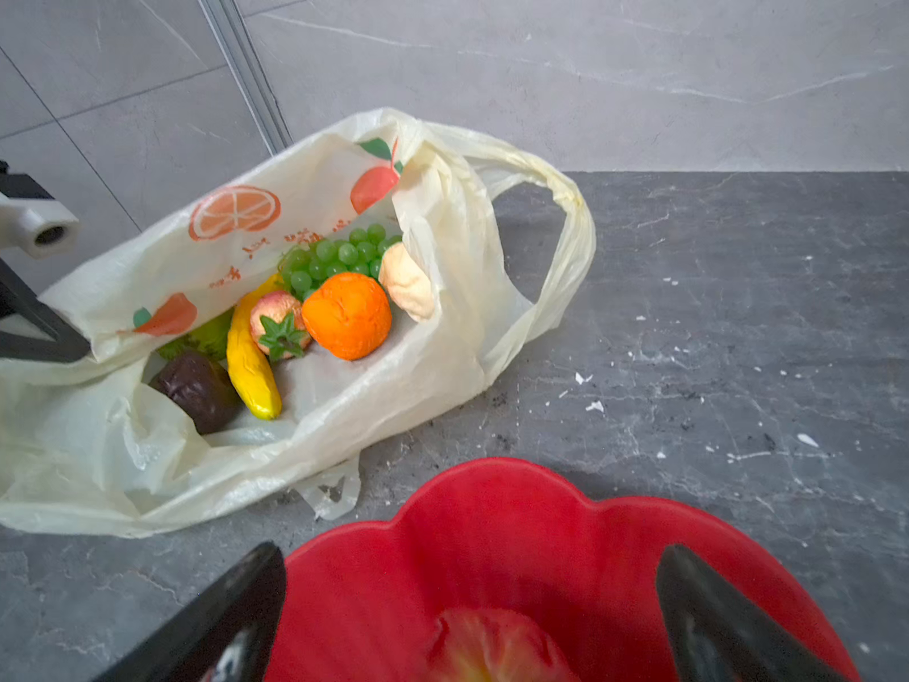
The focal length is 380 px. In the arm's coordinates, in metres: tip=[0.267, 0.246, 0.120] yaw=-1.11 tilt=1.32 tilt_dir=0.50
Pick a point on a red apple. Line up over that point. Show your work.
Red apple: at (495, 644)
Where the gripper would land: (514, 664)
Offset right in the picture: about -0.007 m
Offset up in the picture: about 0.006 m
Picture right, in the arm's axes = (cos(yaw), sin(yaw)) = (cos(-1.11), sin(-1.11)) = (0.445, -0.896)
Picture up, in the arm's axes = (-sin(yaw), cos(yaw)) = (0.896, 0.445)
Move = offset right * picture right + offset up * picture up = -0.007 * (0.445, -0.896) + 0.006 * (0.896, 0.445) = (0.002, 0.009) m
New position = tip + move = (0.267, 0.246) + (0.002, 0.009) = (0.269, 0.255) m
Distance to move = sqrt(0.002^2 + 0.009^2) = 0.009 m
Lined up before moving (within 0.02 m)? 0.009 < 0.02, so yes
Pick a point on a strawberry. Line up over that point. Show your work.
Strawberry: at (278, 324)
Where the gripper would land: (514, 664)
Offset right in the picture: about -0.170 m
Offset up in the picture: about 0.208 m
Picture right, in the arm's axes = (cos(yaw), sin(yaw)) = (cos(-1.11), sin(-1.11)) = (0.445, -0.896)
Picture up, in the arm's axes = (-sin(yaw), cos(yaw)) = (0.896, 0.445)
Move = offset right * picture right + offset up * picture up = -0.170 * (0.445, -0.896) + 0.208 * (0.896, 0.445) = (0.111, 0.245) m
New position = tip + move = (0.267, 0.246) + (0.111, 0.245) = (0.378, 0.491) m
Distance to move = sqrt(0.111^2 + 0.245^2) = 0.269 m
Lined up before moving (within 0.02 m)? 0.269 >= 0.02, so no
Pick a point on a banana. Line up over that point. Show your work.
Banana: at (252, 365)
Where the gripper would land: (514, 664)
Offset right in the picture: about -0.186 m
Offset up in the picture: about 0.177 m
Picture right, in the arm's axes = (cos(yaw), sin(yaw)) = (cos(-1.11), sin(-1.11)) = (0.445, -0.896)
Picture up, in the arm's axes = (-sin(yaw), cos(yaw)) = (0.896, 0.445)
Move = offset right * picture right + offset up * picture up = -0.186 * (0.445, -0.896) + 0.177 * (0.896, 0.445) = (0.076, 0.245) m
New position = tip + move = (0.267, 0.246) + (0.076, 0.245) = (0.343, 0.491) m
Distance to move = sqrt(0.076^2 + 0.245^2) = 0.257 m
Lined up before moving (within 0.02 m)? 0.257 >= 0.02, so no
